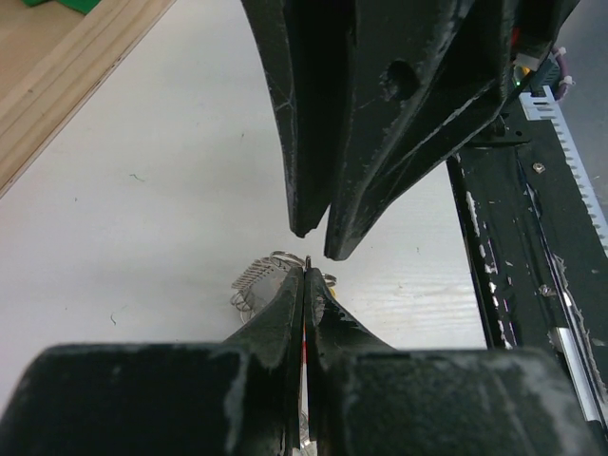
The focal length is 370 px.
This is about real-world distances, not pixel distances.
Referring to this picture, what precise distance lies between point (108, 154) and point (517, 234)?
40.1 cm

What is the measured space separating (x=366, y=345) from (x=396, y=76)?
56 mm

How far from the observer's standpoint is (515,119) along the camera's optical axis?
0.39 m

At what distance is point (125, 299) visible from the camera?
308 mm

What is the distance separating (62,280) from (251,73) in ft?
0.93

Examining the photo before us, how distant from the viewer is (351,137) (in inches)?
3.79

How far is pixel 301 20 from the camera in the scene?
87 millimetres

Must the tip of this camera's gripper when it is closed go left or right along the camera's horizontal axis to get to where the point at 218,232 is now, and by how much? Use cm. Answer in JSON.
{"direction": "left", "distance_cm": 8.1}

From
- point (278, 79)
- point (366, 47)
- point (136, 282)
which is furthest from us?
point (136, 282)

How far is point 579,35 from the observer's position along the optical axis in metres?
0.46

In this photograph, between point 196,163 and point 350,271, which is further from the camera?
point 196,163

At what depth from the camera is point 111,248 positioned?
0.33 meters

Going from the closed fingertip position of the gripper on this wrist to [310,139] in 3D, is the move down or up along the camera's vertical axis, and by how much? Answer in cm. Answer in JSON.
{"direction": "up", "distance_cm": 4.7}

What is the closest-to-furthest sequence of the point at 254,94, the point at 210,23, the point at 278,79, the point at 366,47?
the point at 366,47
the point at 278,79
the point at 254,94
the point at 210,23

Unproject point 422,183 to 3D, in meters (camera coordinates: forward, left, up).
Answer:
(0.363, -0.110, 0.043)

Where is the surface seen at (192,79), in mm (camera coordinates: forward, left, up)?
(411, 131, 165)

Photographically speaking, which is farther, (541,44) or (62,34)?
(62,34)

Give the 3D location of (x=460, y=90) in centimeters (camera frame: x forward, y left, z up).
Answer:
(10.6, -4.3, 3.9)

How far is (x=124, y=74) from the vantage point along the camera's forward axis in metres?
0.41

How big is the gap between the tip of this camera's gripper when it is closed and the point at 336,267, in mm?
178

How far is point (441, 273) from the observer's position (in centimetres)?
32.5

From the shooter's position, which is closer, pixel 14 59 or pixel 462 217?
pixel 462 217

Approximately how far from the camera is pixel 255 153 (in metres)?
0.37

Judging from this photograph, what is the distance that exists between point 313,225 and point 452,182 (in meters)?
0.27

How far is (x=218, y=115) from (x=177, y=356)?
390 millimetres

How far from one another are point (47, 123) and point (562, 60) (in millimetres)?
560

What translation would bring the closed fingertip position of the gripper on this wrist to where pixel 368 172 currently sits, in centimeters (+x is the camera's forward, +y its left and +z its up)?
(-4.8, -1.8, 3.4)
